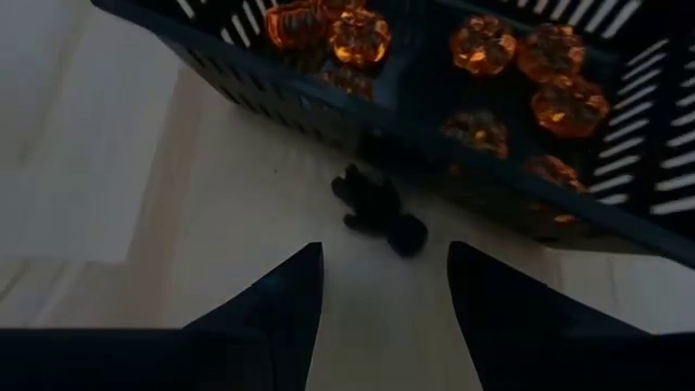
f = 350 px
Q: How much distance separates the camera from the spot at 306,144? Tell me briefly.
A: Maybe 12.8 centimeters.
Q: So how far away from us is the spot at 142,63 in this picture? Tell me briefly.
A: Roughly 14.1 centimeters.
Q: Depth reading at the spot at 595,306? Tell me briefly.
A: 10.9 centimeters.
